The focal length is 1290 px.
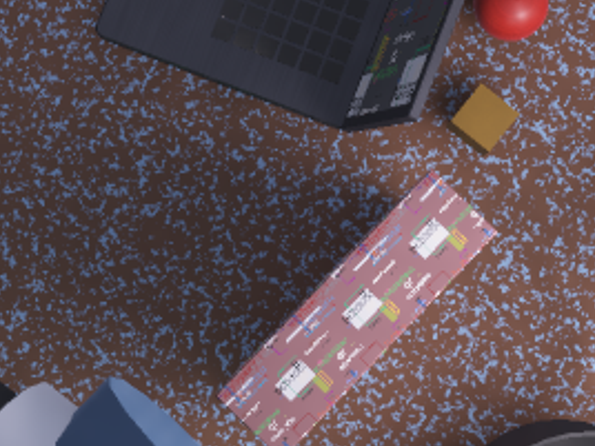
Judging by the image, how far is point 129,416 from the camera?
24.26 inches

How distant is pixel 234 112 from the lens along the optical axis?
41.79 inches

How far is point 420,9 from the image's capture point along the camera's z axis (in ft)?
3.053

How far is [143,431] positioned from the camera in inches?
24.08

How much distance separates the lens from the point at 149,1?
1055 millimetres

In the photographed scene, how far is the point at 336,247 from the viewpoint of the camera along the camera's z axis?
1055 millimetres
